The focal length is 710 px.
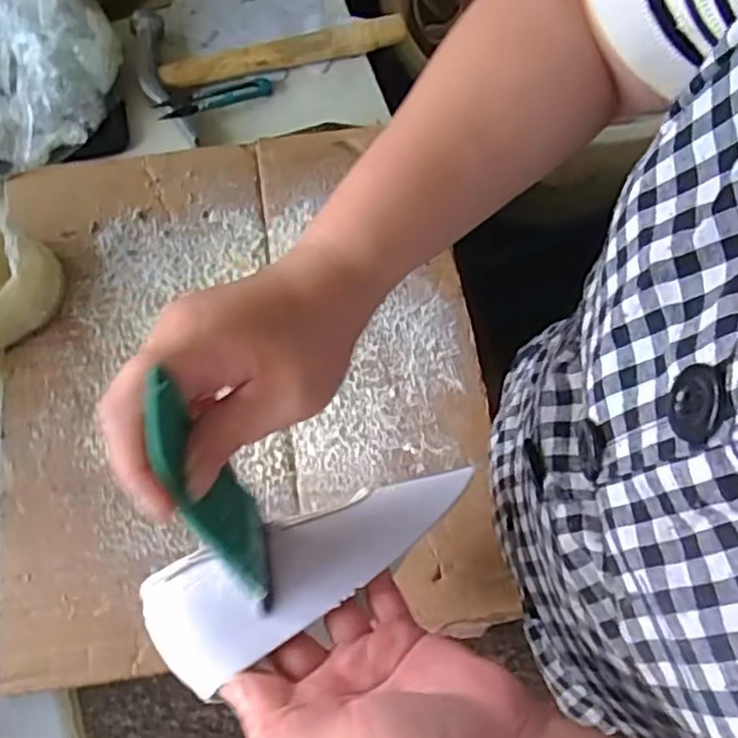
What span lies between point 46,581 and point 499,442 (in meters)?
0.31

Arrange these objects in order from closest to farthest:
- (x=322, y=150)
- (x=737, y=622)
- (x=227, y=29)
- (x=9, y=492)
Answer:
(x=737, y=622)
(x=9, y=492)
(x=322, y=150)
(x=227, y=29)

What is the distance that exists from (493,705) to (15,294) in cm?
40.8

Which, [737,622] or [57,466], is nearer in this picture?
[737,622]

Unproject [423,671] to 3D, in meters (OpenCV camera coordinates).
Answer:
(0.024, 0.131, 0.307)

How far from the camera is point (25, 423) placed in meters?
0.50

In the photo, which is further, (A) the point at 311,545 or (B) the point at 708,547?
(A) the point at 311,545

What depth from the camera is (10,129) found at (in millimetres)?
574

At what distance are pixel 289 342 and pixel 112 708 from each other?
32.3 cm

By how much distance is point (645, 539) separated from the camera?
0.24m

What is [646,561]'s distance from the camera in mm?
242

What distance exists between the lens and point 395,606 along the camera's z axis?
336 mm

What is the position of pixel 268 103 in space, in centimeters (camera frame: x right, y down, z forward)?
(-8.8, -23.2, 61.8)

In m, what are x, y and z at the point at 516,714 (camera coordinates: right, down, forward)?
(0.059, 0.137, 0.280)

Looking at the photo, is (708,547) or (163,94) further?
(163,94)

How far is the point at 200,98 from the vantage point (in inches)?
23.64

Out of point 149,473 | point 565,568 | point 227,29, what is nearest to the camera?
point 149,473

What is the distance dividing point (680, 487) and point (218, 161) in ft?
1.52

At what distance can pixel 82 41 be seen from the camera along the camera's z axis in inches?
22.82

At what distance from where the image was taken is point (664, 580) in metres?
0.23

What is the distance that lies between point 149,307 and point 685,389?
0.41 metres

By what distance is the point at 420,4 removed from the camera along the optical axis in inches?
37.39

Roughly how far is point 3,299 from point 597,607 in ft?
1.39
